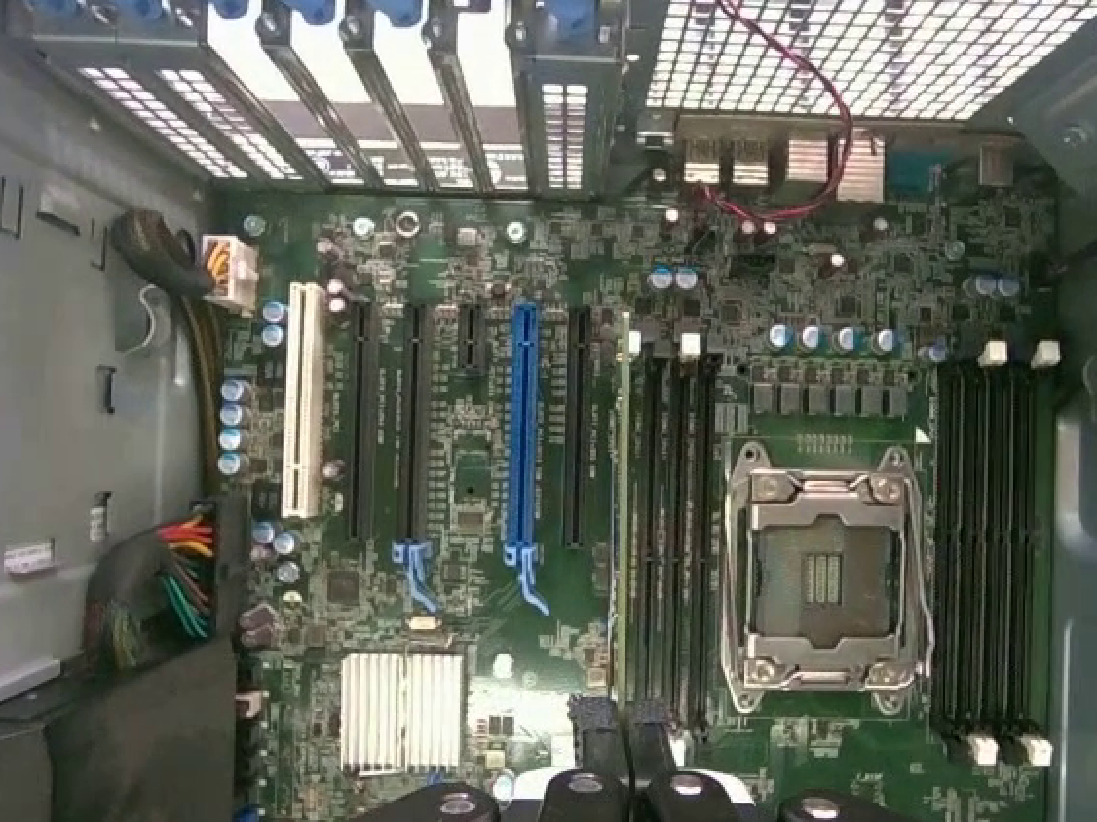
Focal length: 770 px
Turn this picture through a half turn: is the processor socket @ 819,573 then on the left or right of it?
Answer: Left
Which half of a non-mirrored copy of this photo contains the processor socket @ 819,573, right or left?
Answer: Right
